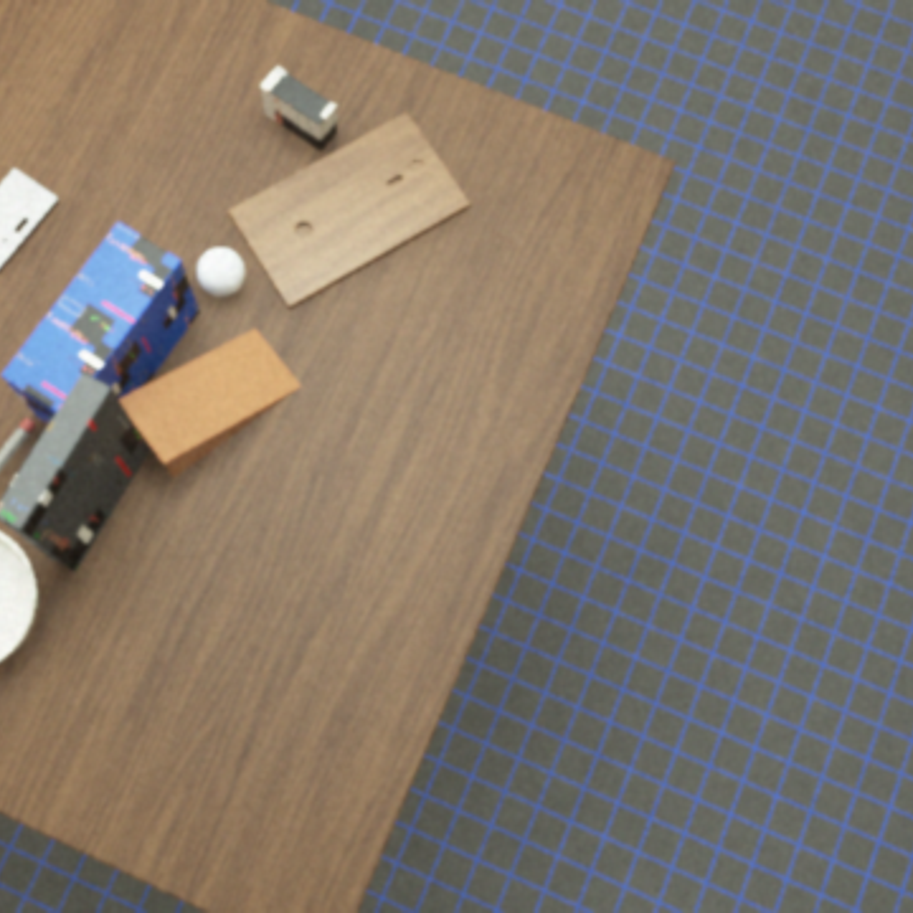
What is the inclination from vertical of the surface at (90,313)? 90 deg
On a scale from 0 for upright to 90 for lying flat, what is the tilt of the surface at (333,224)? 90 deg
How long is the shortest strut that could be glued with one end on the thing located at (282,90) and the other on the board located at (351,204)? 0.009 m
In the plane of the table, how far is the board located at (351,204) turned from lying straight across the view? 32 deg
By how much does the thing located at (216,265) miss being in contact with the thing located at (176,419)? 0.036 m
